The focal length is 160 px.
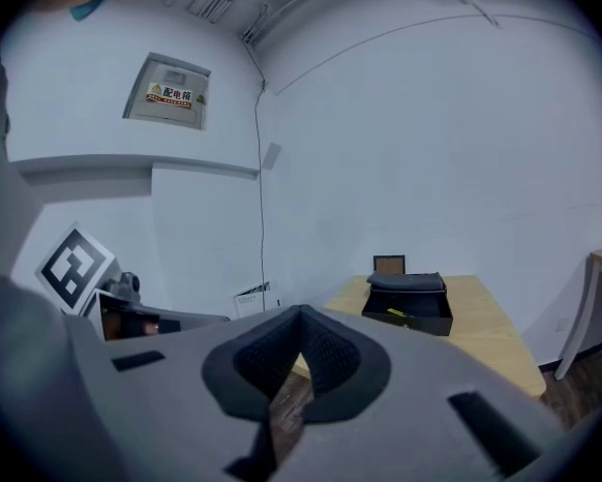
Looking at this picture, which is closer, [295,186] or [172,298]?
[172,298]

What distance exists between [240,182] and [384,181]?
0.87m

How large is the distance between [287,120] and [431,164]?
0.97 m

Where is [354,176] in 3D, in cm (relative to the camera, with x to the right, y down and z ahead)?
(28.0, -33.5, 75.1)

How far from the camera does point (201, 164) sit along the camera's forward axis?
0.76 m

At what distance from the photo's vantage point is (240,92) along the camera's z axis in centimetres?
85.1

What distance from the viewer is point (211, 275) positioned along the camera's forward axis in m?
0.81

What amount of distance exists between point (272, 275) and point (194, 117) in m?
1.17

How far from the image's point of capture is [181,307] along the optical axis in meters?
0.67

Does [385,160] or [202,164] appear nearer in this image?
[385,160]

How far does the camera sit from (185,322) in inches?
4.66

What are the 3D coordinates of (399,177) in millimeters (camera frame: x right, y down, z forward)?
(460, -289, 619)

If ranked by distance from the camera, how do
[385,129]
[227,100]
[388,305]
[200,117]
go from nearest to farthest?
[388,305], [385,129], [200,117], [227,100]

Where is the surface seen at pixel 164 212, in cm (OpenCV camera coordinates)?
(-68.7, -13.3, 63.2)

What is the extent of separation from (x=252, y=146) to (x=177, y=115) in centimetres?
52.8

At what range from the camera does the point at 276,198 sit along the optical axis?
1099mm

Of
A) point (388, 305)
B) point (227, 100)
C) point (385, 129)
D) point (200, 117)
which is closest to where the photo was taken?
point (388, 305)

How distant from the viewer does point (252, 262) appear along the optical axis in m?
1.02

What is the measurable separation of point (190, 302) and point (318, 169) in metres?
1.04

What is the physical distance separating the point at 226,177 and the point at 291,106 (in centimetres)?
70.2

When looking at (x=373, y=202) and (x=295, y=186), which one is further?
(x=295, y=186)

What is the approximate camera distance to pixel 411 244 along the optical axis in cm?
63.9

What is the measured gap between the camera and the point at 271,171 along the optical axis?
1.09m
